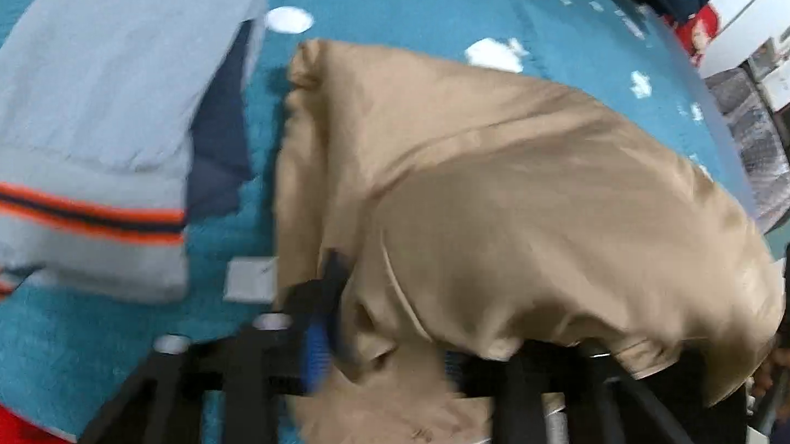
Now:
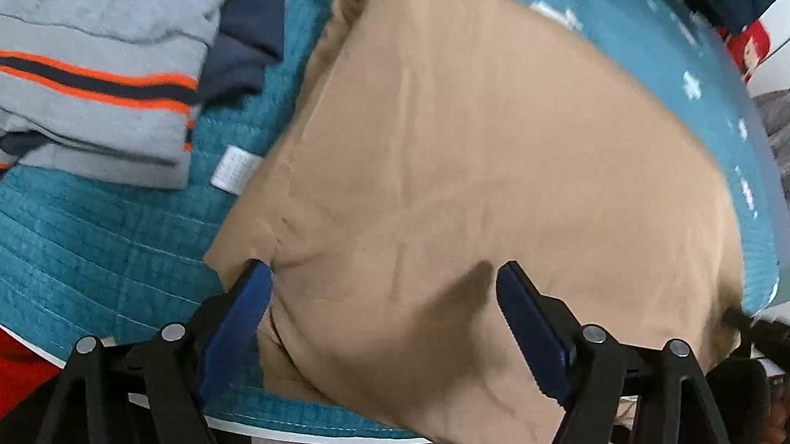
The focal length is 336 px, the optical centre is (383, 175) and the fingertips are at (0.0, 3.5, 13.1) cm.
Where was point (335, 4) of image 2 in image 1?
[293, 97]
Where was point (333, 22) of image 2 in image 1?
[297, 119]
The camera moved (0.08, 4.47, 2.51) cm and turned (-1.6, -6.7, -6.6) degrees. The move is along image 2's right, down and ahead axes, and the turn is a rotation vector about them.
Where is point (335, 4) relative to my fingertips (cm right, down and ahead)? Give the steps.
Same point in image 1: (293, 97)
Lens distortion: too large to triangulate
Estimated depth ≈ 18.6 cm
Right of the camera ≈ -3.0 cm
Down from the camera ≈ -10.6 cm
From the fingertips = (right, down, depth) − fingertips = (-3.0, -10.6, 18.6) − (0.0, 3.5, 13.1) = (-3.0, -14.1, 5.5) cm
If I closed now, would that point be between the fingertips? no
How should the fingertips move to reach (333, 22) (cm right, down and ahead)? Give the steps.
Same point in image 1: (297, 119)
Lens distortion: too large to triangulate
Estimated depth ≈ 18.1 cm
Right of the camera ≈ -2.9 cm
Down from the camera ≈ -9.0 cm
From the fingertips = (right, down, depth) − fingertips = (-2.9, -9.0, 18.1) − (0.0, 3.5, 13.1) = (-2.9, -12.5, 5.0) cm
If I closed now, would that point be between the fingertips? no
